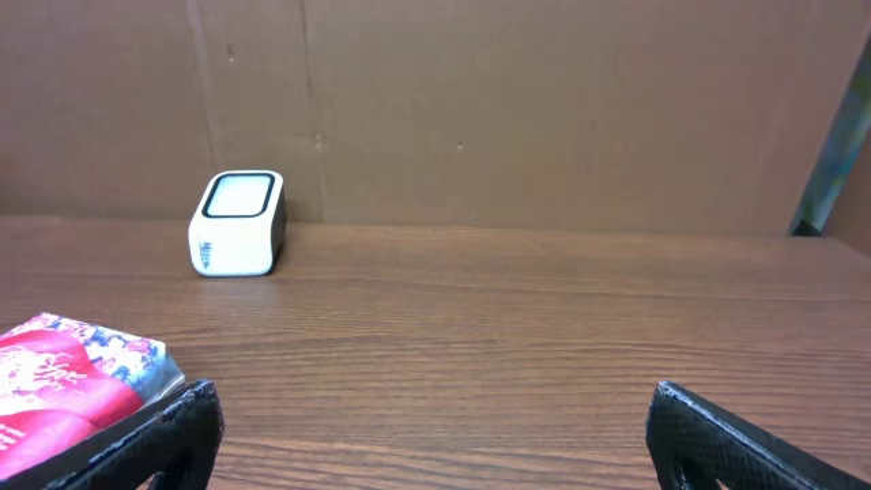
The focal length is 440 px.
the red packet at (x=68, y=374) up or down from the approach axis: down
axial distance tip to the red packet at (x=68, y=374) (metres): 0.14
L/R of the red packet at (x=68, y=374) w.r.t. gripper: left
